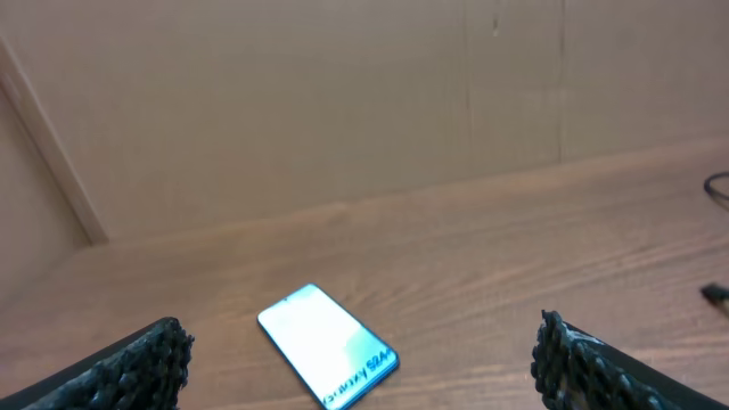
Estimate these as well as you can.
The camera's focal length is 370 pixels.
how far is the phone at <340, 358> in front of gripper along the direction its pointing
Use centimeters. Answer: 16.4
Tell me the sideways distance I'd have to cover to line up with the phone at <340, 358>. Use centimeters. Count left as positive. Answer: +2.2
